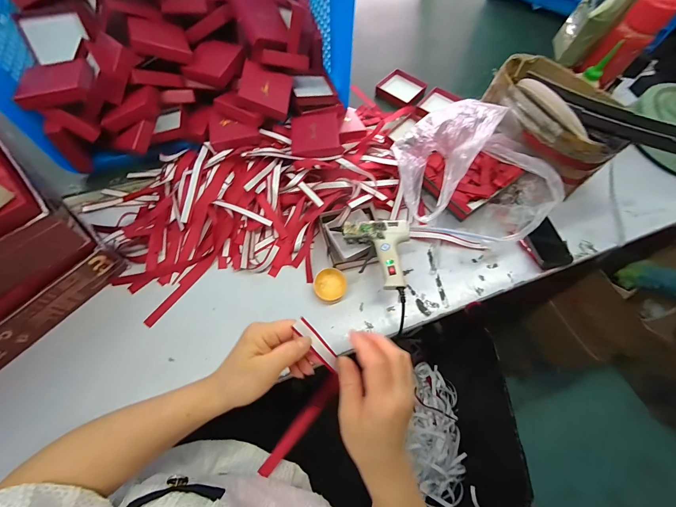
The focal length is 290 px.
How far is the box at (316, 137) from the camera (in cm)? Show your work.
Opposite edges: (291, 134), (339, 134)
True size ~ 9.2 cm
Apparent size = 339 - 291 = 48 px
Distance from the camera = focal length * true size / apparent size = 290 * 9.2 / 48 = 55.6 cm
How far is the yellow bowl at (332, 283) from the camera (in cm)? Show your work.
Opposite edges: (329, 267), (329, 303)
True size ~ 6.0 cm
Apparent size = 303 - 267 = 36 px
Distance from the camera = focal length * true size / apparent size = 290 * 6.0 / 36 = 48.3 cm
